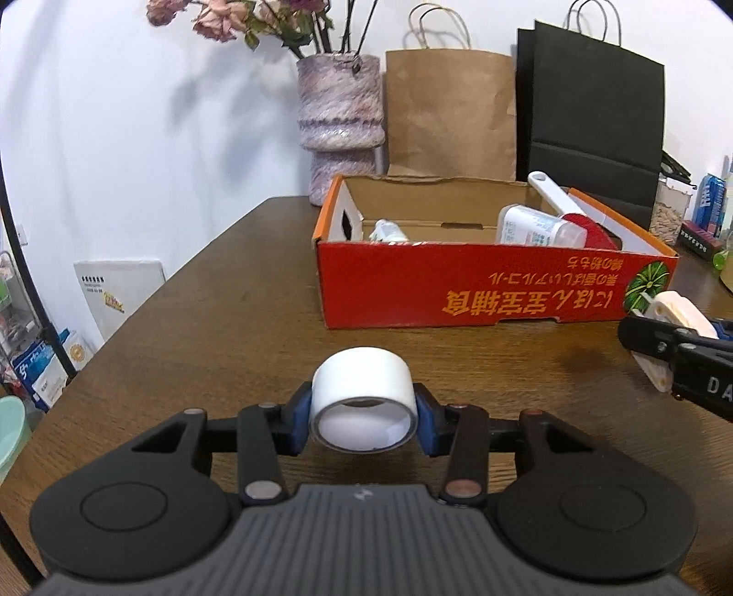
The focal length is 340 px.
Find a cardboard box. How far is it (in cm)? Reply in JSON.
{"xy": [451, 278], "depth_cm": 22.6}
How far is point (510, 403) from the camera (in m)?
0.188
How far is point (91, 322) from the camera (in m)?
0.926
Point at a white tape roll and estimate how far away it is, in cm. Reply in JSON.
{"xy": [352, 381], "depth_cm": 12.2}
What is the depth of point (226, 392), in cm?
20.0
